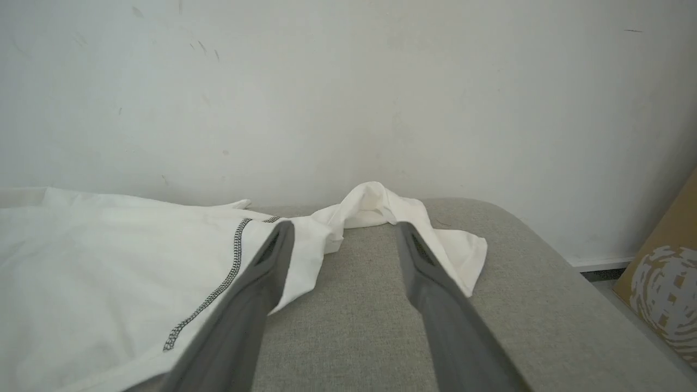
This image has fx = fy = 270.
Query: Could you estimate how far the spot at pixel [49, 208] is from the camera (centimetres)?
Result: Approx. 35.9cm
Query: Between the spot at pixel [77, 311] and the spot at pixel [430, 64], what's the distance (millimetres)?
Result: Approx. 495mm
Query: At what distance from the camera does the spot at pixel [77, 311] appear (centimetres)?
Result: Approx. 21.0cm
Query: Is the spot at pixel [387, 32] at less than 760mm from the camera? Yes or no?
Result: Yes
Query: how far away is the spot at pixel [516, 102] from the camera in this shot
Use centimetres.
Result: Approx. 43.8cm
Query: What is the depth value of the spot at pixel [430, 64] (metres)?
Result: Approx. 0.402m
